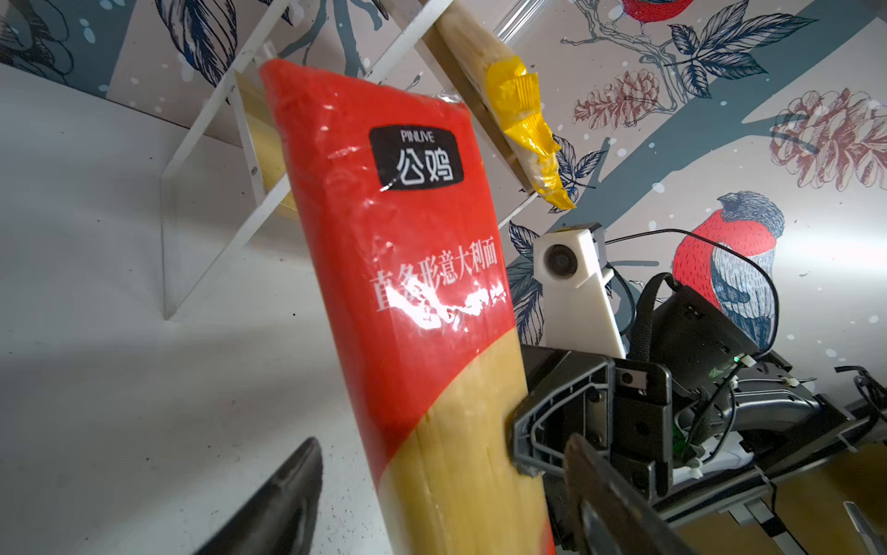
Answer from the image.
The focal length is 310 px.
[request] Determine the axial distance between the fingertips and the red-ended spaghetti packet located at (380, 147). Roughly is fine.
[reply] about 2 inches
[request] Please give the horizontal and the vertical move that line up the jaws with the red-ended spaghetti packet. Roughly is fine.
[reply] left 1 inch / up 3 inches
